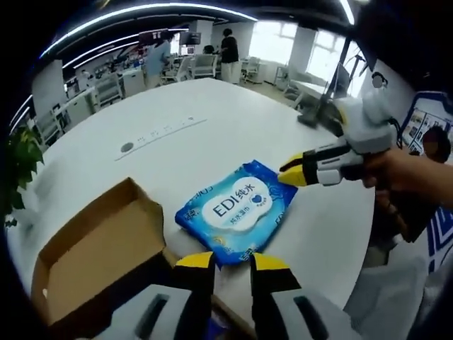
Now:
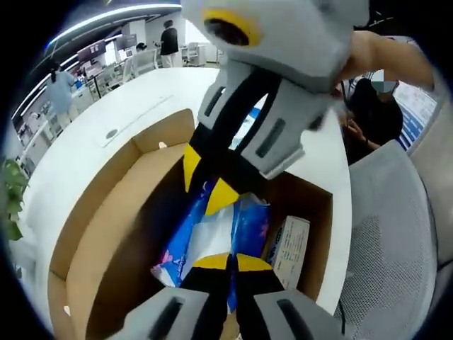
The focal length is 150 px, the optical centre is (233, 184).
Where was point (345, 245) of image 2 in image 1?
out of view
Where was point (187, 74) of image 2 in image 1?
[231, 94]
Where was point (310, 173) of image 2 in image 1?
[310, 278]
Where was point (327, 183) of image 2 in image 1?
[324, 292]
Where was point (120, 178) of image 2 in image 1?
[112, 214]
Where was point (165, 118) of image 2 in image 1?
[146, 192]
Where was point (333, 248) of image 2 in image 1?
out of view
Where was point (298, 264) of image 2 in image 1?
out of view
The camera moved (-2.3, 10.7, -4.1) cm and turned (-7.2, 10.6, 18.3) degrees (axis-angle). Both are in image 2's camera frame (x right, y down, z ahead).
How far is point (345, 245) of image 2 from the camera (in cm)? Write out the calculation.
Same point in image 1: out of view, so can't triangulate
Depth ≈ 18.1 cm
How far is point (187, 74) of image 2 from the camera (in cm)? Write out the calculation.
Same point in image 1: (231, 94)
Lens distortion: too large to triangulate
Depth ≈ 58.4 cm
